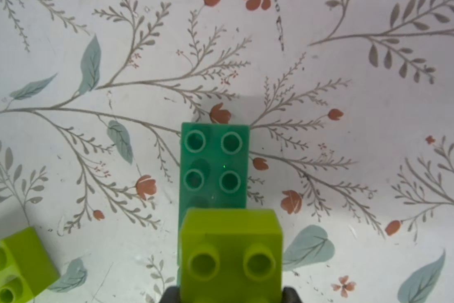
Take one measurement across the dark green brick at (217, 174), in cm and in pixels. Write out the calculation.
Real size ≈ 3.1 cm
Opposite edges: (180, 174), (247, 175)
Size in pixels = √((247 − 180)² + (175 − 174)²) = 67 px
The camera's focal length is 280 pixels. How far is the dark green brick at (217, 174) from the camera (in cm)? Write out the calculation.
Distance = focal length × real size ÷ size in pixels = 280 × 3.1 ÷ 67 = 13.0 cm
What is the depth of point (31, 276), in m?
0.140
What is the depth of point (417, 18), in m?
0.136
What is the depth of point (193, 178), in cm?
12.6
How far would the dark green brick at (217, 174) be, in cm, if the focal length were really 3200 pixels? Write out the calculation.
Distance = focal length × real size ÷ size in pixels = 3200 × 3.1 ÷ 67 = 148.1 cm
